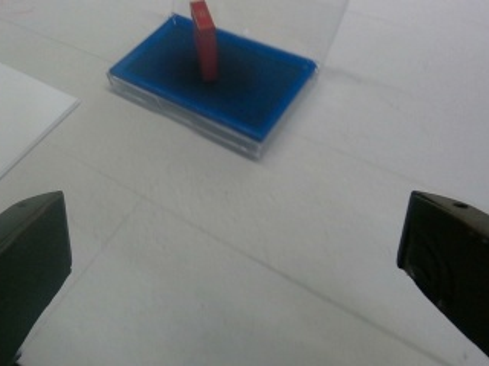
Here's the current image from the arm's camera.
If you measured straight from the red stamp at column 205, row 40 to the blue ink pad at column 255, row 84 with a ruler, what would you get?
That's roughly 0.047 m.
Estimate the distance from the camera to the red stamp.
About 0.212 m from the camera.
